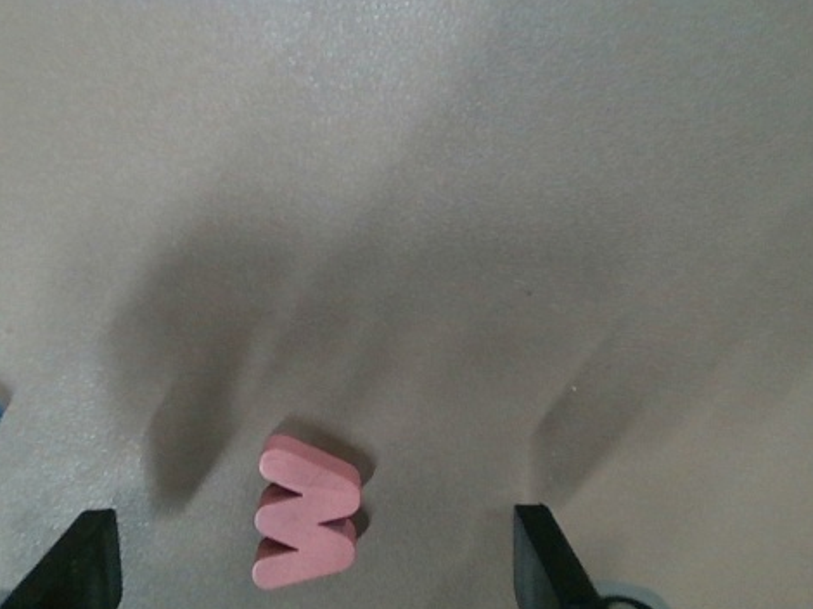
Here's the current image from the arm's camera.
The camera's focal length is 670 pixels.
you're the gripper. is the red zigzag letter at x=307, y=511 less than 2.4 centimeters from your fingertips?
Yep.
